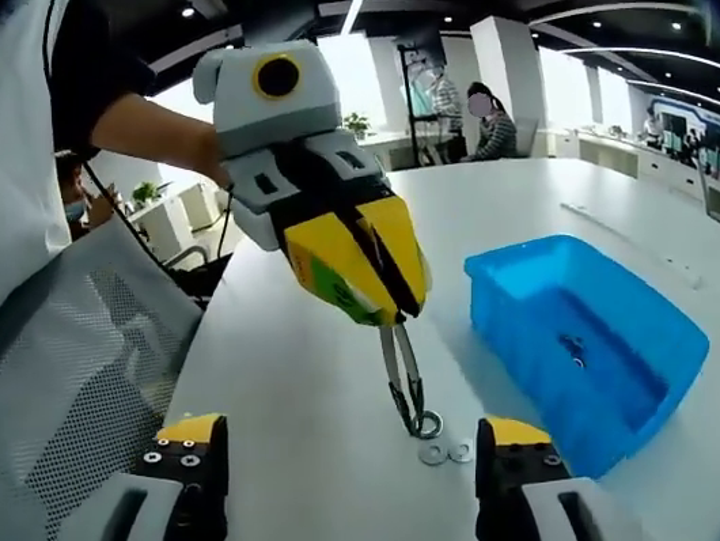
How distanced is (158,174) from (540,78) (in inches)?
245.45

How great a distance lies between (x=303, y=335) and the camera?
0.236m

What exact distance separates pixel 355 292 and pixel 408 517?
0.369 feet

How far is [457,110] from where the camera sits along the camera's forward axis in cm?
208.8

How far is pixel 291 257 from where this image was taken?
0.359 ft

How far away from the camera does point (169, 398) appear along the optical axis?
20.6cm

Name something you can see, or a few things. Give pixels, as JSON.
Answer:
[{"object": "tweezers", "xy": [401, 371]}]

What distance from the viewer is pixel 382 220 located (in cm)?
10.9

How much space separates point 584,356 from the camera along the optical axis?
0.498 ft

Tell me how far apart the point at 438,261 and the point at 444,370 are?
0.153 m

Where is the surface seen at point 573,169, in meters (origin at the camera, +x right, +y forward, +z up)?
(0.664, 0.672, 0.330)

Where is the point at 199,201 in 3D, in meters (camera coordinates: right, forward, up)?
(-2.304, 3.601, 1.028)

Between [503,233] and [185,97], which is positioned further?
[185,97]

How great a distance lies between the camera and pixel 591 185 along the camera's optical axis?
1.673ft

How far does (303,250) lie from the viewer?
0.099m

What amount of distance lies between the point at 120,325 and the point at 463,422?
0.987 feet

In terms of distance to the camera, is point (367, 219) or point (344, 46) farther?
point (344, 46)

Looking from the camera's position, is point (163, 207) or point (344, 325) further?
point (163, 207)
